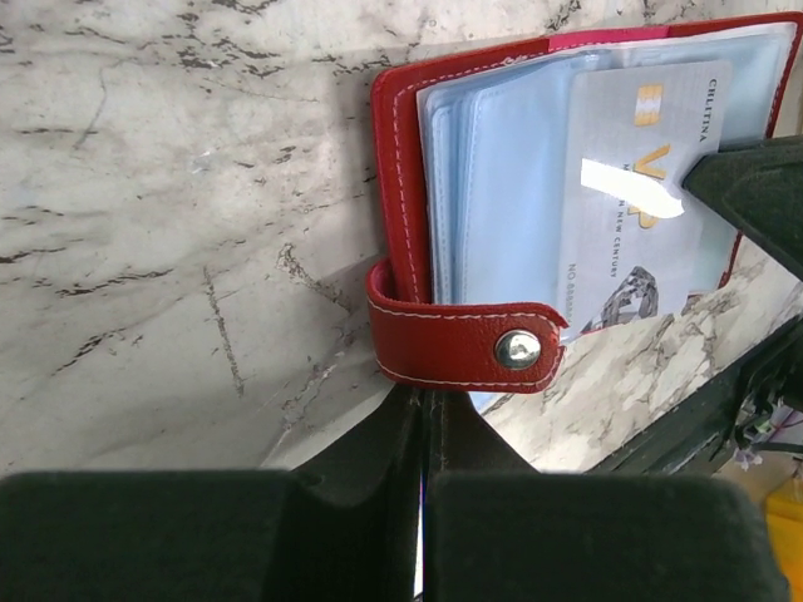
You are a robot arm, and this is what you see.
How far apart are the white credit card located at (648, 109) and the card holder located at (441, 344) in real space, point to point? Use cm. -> About 9.6 cm
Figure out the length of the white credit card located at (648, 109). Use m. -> About 0.085 m
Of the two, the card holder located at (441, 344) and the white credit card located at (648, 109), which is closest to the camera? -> The card holder
